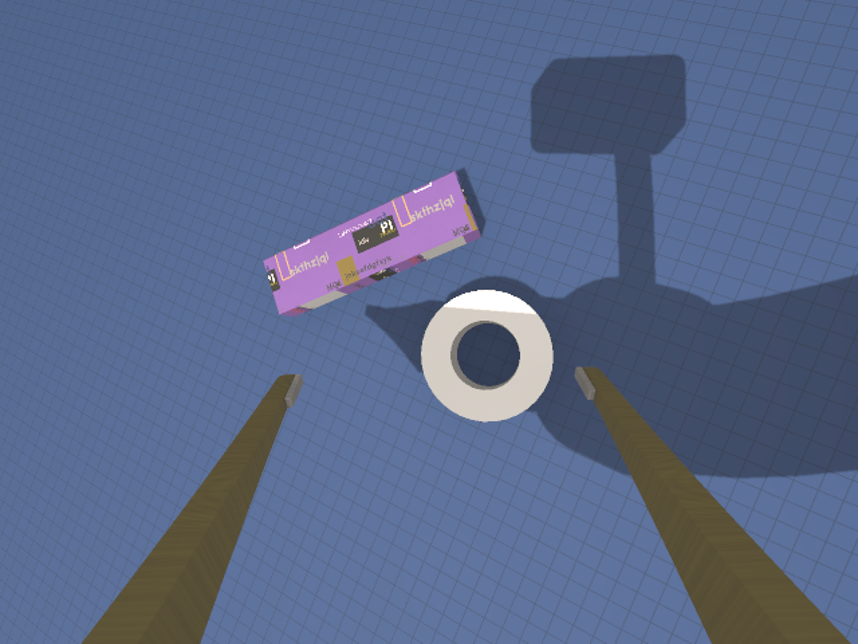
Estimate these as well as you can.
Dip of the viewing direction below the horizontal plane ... 76°
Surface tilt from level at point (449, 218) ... 0°
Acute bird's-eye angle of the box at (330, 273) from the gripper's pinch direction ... 19°
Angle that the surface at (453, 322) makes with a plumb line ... 89°
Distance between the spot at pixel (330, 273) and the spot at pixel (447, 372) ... 8 cm
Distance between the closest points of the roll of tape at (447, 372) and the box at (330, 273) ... 3 cm
